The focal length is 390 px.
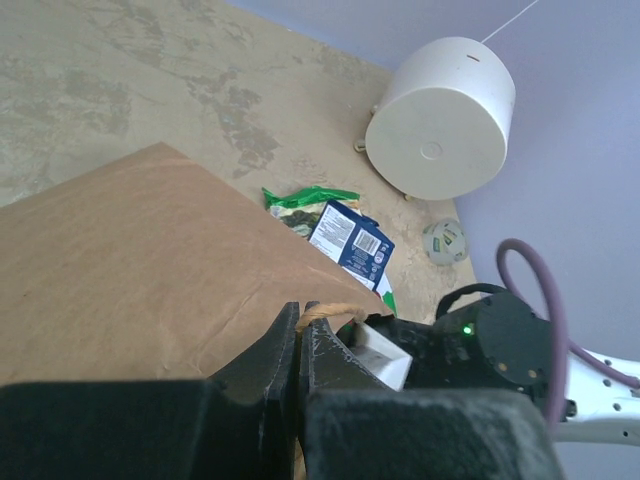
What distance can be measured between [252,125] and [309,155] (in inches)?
4.40

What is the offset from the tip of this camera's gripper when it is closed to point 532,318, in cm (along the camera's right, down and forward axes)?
(13.8, 2.2, 9.3)

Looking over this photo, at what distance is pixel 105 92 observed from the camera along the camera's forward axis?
1.604ft

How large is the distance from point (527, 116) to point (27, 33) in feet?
2.916

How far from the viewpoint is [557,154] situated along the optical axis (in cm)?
79.8

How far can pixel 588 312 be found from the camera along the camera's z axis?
0.748 meters

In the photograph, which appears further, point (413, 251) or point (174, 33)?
point (413, 251)

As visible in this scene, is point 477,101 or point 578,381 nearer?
point 578,381

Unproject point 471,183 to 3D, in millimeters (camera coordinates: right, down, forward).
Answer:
(263, -108, 696)

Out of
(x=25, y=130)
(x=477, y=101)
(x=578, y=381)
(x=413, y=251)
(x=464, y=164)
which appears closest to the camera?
(x=578, y=381)

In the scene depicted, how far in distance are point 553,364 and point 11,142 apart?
535 mm

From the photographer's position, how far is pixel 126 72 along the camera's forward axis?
0.515m

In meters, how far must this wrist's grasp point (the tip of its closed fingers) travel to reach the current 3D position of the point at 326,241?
0.436

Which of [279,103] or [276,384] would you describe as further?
[279,103]

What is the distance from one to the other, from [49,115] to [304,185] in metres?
0.355

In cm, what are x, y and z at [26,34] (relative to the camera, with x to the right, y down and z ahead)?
(-35.1, -24.5, 45.3)

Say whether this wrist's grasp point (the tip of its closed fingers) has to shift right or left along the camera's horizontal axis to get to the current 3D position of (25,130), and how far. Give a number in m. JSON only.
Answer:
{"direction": "left", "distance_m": 0.320}

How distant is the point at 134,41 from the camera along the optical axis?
537 mm

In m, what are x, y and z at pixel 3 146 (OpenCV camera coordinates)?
(-0.338, -0.102, 0.404)

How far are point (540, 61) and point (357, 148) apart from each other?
0.457 metres

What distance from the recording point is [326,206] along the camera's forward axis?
0.586m

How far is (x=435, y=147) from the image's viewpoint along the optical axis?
66.8 centimetres

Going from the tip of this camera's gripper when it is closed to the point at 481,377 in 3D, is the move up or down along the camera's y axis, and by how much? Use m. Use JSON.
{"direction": "down", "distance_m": 0.052}

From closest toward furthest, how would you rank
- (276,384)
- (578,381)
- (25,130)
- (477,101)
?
(276,384), (578,381), (25,130), (477,101)

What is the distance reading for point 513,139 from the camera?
2.867 ft

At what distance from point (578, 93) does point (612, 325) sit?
457mm

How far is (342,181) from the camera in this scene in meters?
0.711
